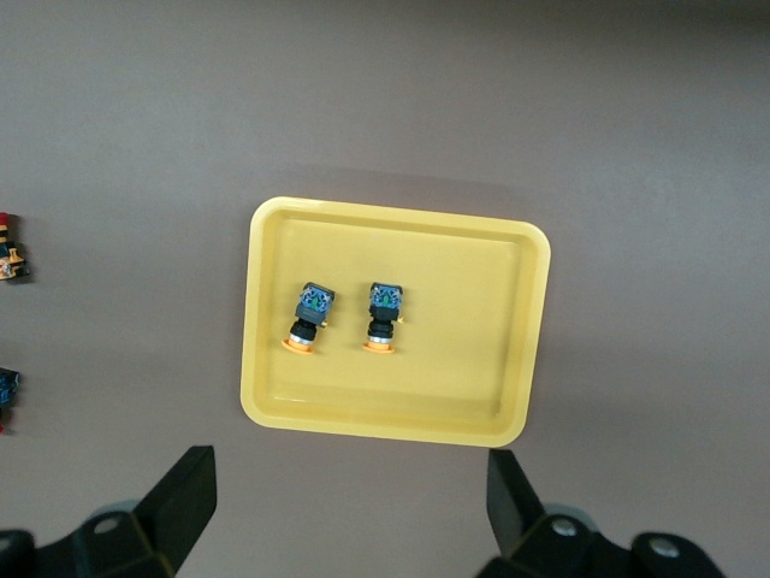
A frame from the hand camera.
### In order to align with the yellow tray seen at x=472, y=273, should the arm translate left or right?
Right, as far as I can tell.

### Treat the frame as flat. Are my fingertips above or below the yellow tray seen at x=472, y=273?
The fingertips appear below the yellow tray seen at x=472, y=273 in the frame.

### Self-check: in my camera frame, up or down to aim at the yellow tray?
Move the hand up.

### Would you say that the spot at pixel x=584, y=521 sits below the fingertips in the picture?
Yes.

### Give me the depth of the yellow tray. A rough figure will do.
I'd say 0.55 metres.

